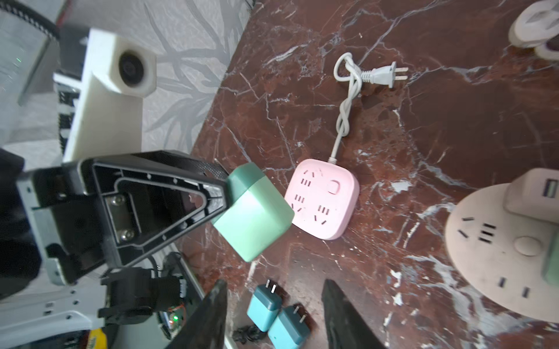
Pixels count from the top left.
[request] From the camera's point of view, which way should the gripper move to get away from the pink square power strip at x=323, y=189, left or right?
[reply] Left
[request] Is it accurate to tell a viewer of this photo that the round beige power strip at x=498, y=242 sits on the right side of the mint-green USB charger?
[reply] Yes
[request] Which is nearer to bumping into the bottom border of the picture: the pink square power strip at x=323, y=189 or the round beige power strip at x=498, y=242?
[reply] The round beige power strip
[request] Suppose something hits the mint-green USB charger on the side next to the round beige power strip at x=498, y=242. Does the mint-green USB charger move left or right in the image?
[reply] Left
